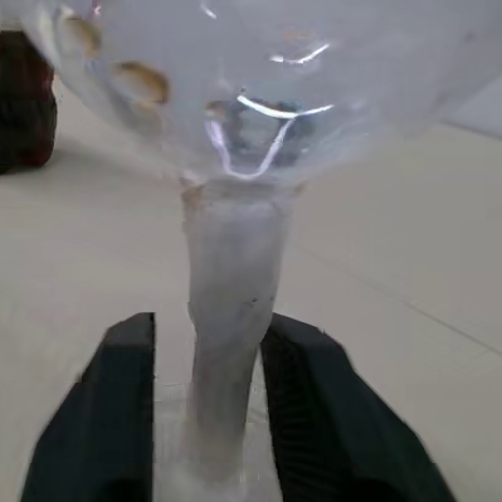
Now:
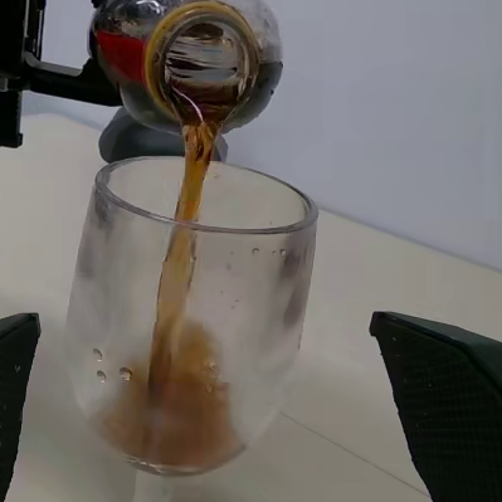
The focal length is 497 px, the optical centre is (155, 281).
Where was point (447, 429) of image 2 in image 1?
on the gripper
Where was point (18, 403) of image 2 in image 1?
on the gripper
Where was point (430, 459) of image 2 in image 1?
on the gripper
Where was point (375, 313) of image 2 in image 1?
on the gripper
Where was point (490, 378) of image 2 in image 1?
on the gripper
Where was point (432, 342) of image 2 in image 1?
on the gripper
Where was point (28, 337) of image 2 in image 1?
on the gripper
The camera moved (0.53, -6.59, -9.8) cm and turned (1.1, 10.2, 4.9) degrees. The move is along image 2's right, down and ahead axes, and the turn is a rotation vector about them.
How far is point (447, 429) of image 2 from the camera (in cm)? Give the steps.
Same point in image 1: it moves with the camera, so can't triangulate
Depth: about 7.7 cm
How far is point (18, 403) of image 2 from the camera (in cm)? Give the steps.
Same point in image 1: it moves with the camera, so can't triangulate
Depth: about 9.0 cm
